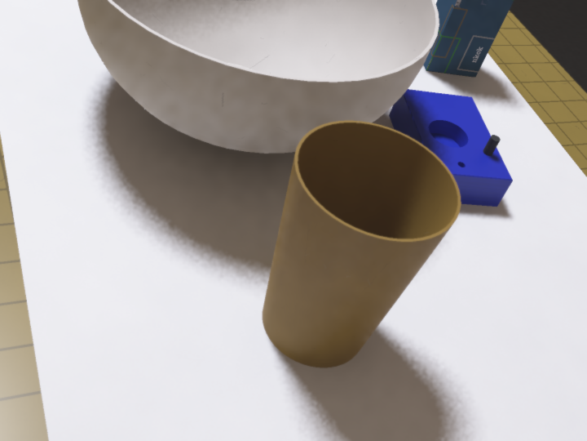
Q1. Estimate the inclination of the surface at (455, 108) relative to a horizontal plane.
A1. Approx. 0°

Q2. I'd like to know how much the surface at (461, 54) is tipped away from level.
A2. Approx. 90°

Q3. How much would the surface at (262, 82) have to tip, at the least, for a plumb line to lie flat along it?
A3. Approx. 1°

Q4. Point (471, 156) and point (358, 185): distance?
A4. Approx. 0.123 m

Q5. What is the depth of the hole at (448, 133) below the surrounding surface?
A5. Approx. 0.009 m

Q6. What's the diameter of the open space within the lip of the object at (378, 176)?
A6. Approx. 0.060 m

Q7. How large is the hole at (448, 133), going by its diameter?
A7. Approx. 0.023 m

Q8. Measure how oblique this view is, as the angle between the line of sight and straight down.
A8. Approx. 47°

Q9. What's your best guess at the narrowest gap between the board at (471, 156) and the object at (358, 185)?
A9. Approx. 0.085 m

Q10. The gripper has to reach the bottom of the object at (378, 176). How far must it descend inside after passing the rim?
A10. Approx. 0.082 m

